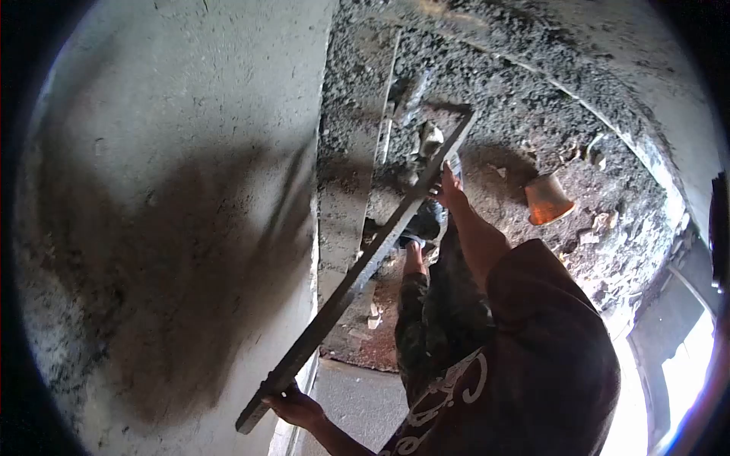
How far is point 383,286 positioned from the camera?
4.949ft

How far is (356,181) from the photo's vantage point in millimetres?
982

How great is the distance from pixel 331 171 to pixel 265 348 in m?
0.738

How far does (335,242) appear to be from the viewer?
127.6 cm

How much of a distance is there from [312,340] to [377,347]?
1729 millimetres

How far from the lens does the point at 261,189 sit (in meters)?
0.469

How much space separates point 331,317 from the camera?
1.401 ft

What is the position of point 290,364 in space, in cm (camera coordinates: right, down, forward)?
(-15.4, 25.7, 38.0)

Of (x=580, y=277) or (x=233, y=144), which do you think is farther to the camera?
(x=580, y=277)

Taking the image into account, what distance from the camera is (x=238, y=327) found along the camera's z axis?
0.453m

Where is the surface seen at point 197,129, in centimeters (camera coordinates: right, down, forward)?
(-22.9, -13.4, 22.3)

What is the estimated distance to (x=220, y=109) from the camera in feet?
0.830

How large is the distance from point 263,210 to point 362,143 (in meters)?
0.498

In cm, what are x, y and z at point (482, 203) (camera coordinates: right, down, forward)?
(55.1, -14.2, 105.9)

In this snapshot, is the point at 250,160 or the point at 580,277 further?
the point at 580,277

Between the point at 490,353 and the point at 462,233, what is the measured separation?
0.271m

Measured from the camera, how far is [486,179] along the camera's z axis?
98.6cm

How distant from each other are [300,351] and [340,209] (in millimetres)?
793

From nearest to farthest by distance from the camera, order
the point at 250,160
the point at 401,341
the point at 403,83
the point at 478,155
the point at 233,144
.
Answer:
the point at 233,144, the point at 250,160, the point at 401,341, the point at 403,83, the point at 478,155

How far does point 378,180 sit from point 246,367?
90.9cm

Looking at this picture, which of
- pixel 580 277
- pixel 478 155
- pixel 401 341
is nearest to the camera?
pixel 401 341

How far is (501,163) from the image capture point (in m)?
0.911

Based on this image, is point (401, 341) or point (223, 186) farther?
point (401, 341)
